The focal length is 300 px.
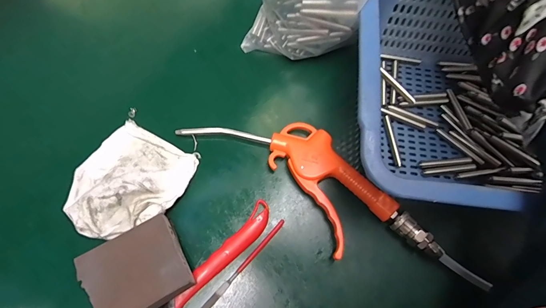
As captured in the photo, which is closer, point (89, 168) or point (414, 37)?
point (89, 168)

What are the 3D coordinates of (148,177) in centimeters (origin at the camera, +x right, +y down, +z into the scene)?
(-12.1, 2.3, 29.4)

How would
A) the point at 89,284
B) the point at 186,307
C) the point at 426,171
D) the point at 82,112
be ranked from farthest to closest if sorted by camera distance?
the point at 82,112 → the point at 426,171 → the point at 186,307 → the point at 89,284

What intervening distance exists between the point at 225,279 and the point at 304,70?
10.33 inches

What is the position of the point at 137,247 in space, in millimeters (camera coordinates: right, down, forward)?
(-119, 82, 264)

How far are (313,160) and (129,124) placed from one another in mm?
199

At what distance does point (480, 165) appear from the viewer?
1.064 ft

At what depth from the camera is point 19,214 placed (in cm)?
76.2

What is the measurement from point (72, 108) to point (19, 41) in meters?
0.199

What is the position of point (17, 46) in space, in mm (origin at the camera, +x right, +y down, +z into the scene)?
(-630, -265, 742)

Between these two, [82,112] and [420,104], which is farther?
[82,112]

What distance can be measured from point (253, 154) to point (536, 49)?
24.3 cm

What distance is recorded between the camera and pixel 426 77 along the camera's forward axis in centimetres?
36.4

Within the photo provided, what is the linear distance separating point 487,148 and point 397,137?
0.095 m

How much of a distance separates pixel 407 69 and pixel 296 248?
249mm

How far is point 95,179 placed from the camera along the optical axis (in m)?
0.301

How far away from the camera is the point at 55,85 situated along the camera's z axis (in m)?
0.827

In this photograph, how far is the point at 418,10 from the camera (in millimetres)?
319

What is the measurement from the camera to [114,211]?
28.0cm

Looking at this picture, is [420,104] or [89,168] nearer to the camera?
[89,168]

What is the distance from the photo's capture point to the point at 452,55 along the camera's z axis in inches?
14.17

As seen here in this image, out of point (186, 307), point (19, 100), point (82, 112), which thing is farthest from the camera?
point (82, 112)

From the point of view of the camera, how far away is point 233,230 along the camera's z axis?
29.9cm
